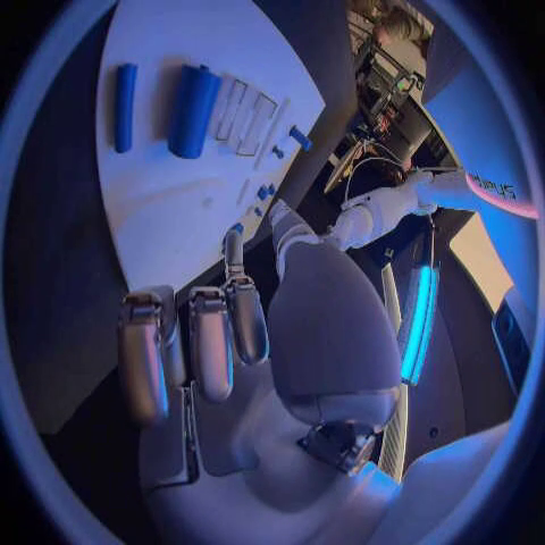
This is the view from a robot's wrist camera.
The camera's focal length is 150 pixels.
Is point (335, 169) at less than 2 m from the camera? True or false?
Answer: true
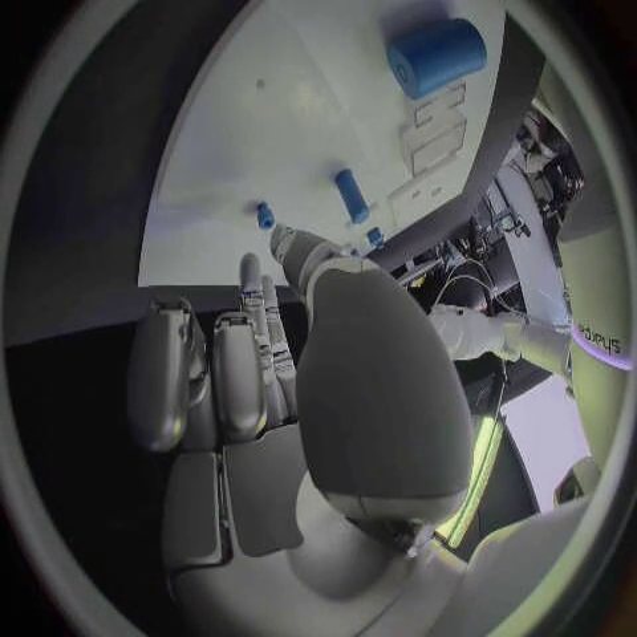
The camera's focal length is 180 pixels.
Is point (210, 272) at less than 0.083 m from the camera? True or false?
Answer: false
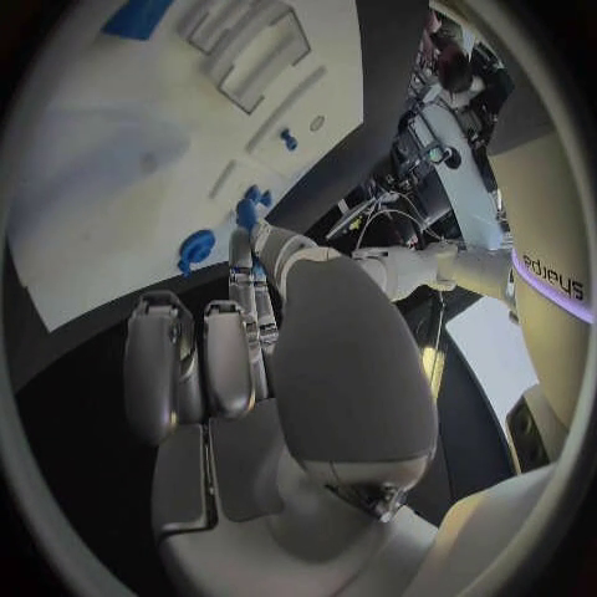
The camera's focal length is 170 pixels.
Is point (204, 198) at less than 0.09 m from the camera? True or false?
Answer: false
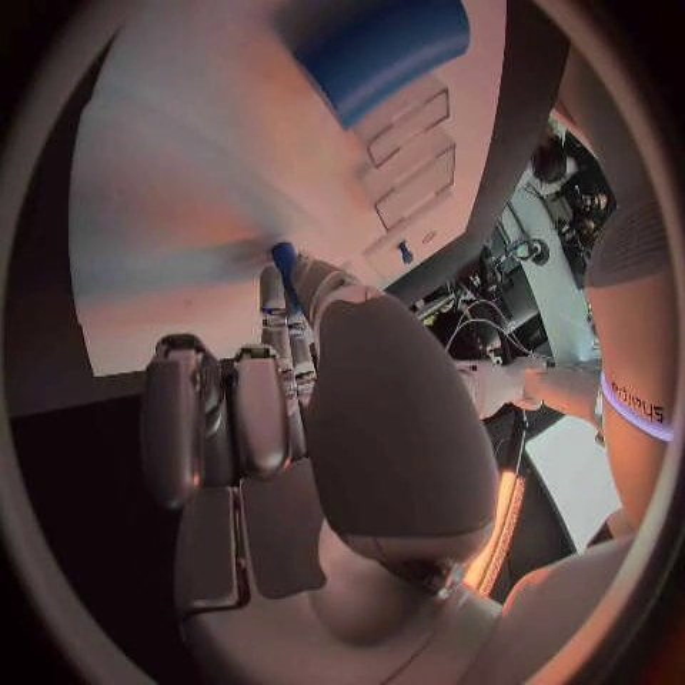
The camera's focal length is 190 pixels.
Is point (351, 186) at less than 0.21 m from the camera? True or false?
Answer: true
